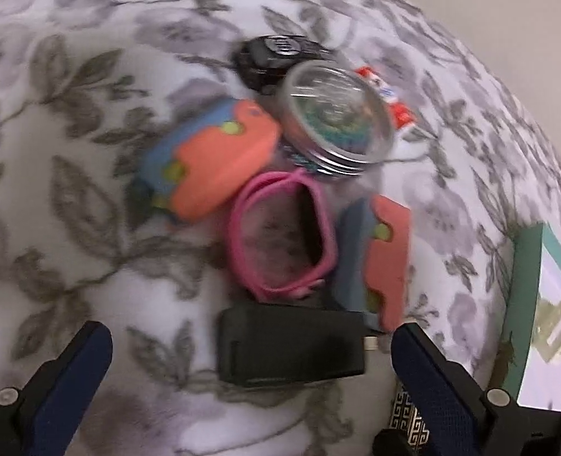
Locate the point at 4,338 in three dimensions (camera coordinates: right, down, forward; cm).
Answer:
(-11.7, 4.8, 10.4)

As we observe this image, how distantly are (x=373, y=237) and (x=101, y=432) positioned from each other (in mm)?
156

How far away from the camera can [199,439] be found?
124mm

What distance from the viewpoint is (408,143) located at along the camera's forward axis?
0.230 m

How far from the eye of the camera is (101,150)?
0.148 metres

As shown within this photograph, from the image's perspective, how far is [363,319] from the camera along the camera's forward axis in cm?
13.0

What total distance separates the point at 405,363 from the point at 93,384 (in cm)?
10.0

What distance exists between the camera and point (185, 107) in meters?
0.173

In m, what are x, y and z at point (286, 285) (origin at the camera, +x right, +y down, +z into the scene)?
(0.003, 0.025, 0.147)

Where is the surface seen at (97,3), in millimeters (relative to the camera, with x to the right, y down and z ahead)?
(-124, -160, 175)

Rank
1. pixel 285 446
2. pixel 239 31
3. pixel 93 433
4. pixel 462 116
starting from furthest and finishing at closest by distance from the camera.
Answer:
pixel 462 116 > pixel 239 31 > pixel 285 446 > pixel 93 433

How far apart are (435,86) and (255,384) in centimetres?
29.1

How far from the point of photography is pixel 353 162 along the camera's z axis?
16.2 cm

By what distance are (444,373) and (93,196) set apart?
0.154m

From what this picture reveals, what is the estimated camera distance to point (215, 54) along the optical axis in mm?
194

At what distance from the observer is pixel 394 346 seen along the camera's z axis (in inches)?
4.27

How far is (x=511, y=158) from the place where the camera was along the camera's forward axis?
29.6 cm

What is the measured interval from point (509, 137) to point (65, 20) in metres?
0.425

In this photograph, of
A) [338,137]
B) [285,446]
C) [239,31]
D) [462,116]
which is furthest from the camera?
[462,116]

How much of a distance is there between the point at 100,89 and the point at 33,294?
114 millimetres

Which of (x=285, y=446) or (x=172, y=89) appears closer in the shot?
(x=285, y=446)

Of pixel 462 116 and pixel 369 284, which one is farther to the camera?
pixel 462 116

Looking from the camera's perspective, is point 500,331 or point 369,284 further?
point 500,331
